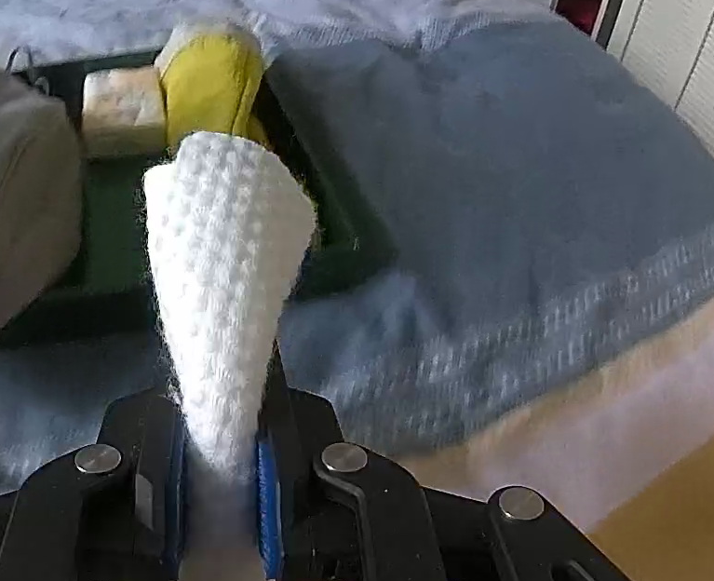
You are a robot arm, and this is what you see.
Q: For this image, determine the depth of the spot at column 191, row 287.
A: Roughly 97 millimetres.
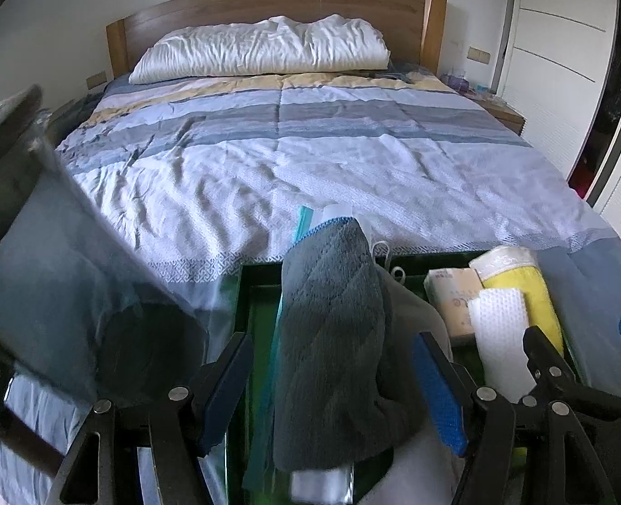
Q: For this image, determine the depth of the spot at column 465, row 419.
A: Roughly 61 millimetres.
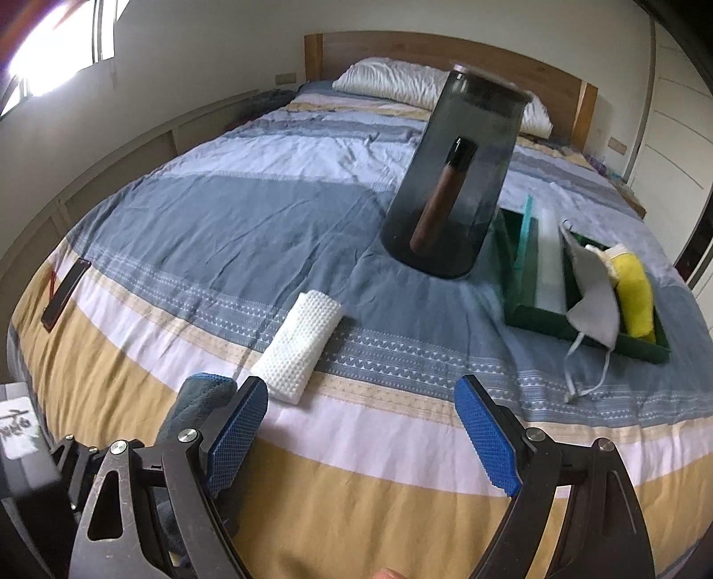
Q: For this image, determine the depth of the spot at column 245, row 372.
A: Roughly 225 millimetres.
